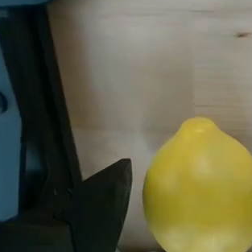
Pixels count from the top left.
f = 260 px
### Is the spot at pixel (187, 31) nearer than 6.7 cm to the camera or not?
No

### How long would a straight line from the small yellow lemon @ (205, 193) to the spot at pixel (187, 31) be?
Approx. 5.9 cm

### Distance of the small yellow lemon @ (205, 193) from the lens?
Approx. 8.3 cm

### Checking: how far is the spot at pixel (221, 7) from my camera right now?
Approx. 8.8 cm

